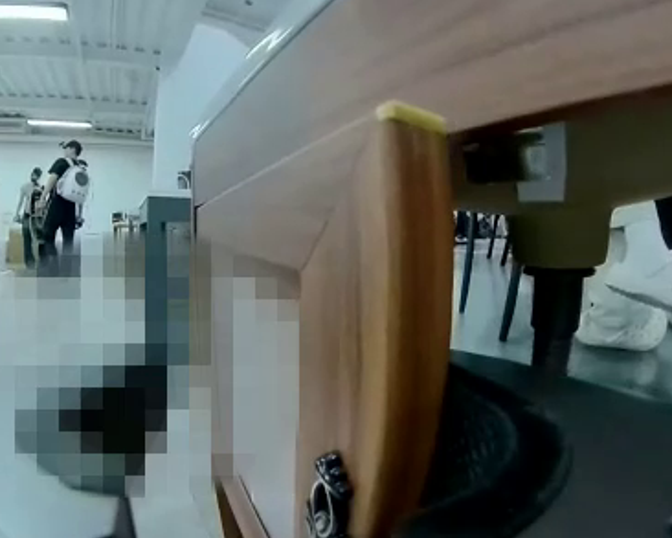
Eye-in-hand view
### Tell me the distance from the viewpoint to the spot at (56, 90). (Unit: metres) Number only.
2.24

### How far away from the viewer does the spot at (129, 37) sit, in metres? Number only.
1.82

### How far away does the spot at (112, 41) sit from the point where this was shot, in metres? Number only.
1.78

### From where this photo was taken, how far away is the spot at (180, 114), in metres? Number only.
2.49

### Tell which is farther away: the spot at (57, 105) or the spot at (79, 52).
spot at (57, 105)

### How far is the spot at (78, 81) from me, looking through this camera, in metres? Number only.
2.24

